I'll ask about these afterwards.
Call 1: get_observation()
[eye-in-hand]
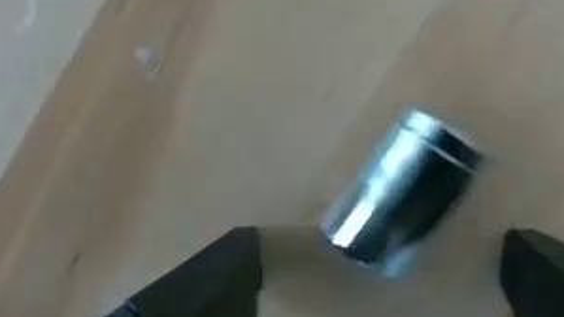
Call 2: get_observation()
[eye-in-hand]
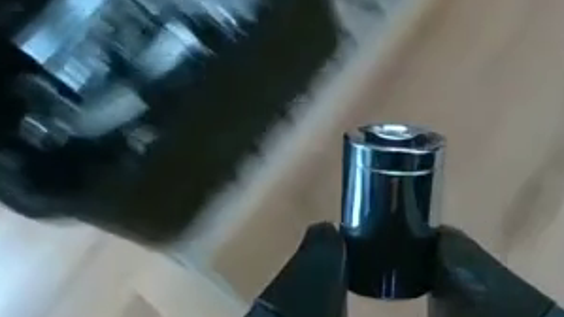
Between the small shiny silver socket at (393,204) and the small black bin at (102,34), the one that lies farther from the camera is the small black bin.
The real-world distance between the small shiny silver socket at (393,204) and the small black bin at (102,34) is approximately 5.6 inches.
